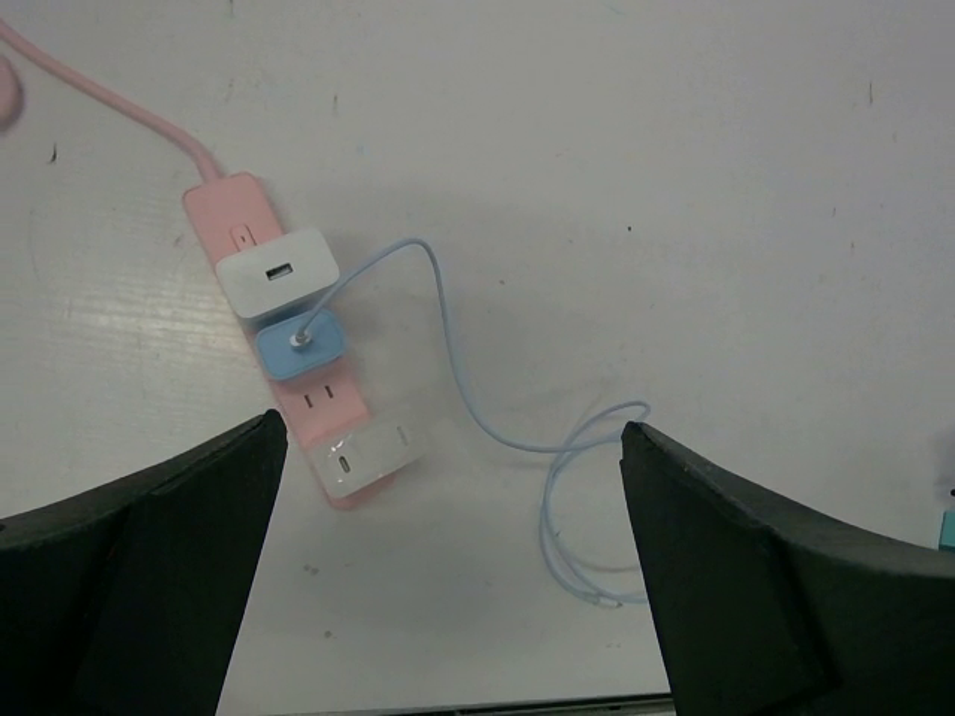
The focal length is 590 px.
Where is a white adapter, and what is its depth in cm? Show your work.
Pixel: (273, 276)
Opposite edges: (227, 296), (330, 251)
Span in pixels = √((330 − 227)² + (296 − 251)²) = 112 px
Real span ≈ 5.3 cm
Depth = focal length × real span / span in pixels = 590 × 5.3 / 112 = 27.9 cm
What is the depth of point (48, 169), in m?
0.328
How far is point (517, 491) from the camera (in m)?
0.400
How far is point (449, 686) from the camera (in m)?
0.373
